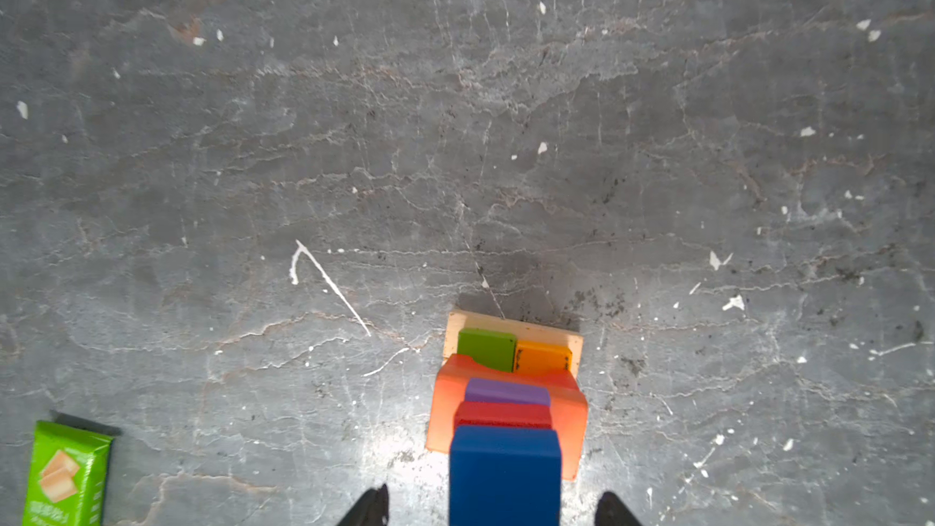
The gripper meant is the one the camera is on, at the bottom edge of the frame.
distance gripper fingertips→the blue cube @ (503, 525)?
6 millimetres
